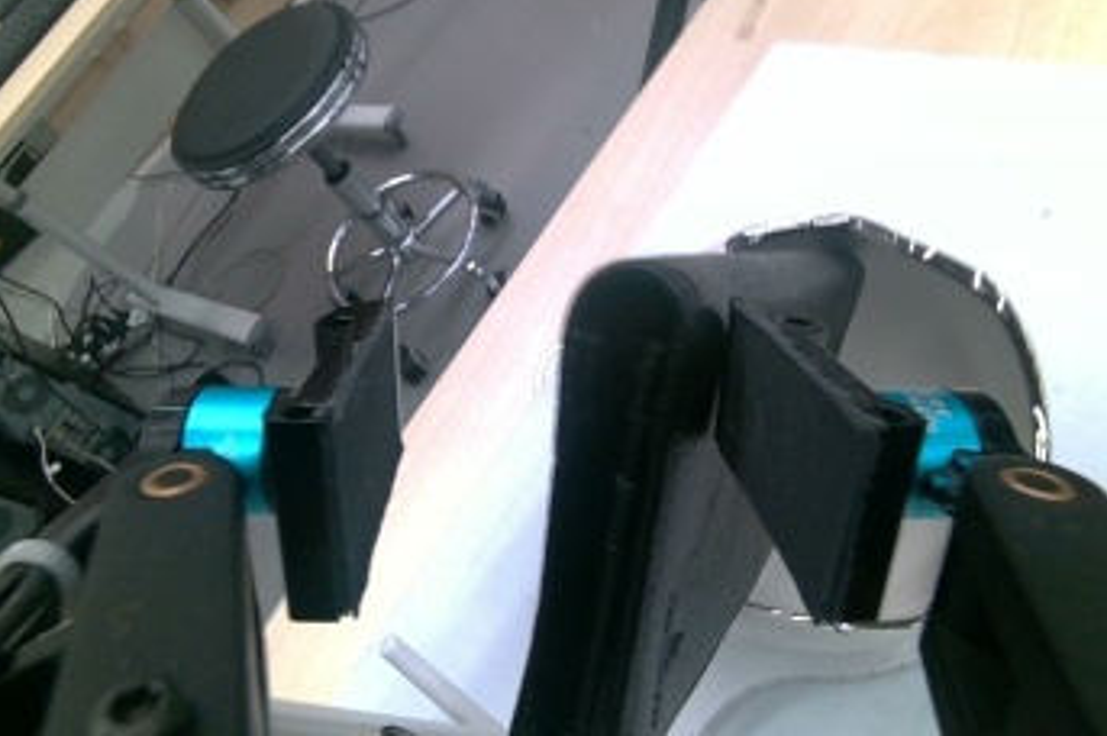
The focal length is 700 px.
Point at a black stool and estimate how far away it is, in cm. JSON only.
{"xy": [266, 104], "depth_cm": 90.7}
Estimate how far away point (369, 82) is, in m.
1.82
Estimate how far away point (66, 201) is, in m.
1.49
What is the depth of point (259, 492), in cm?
8.0
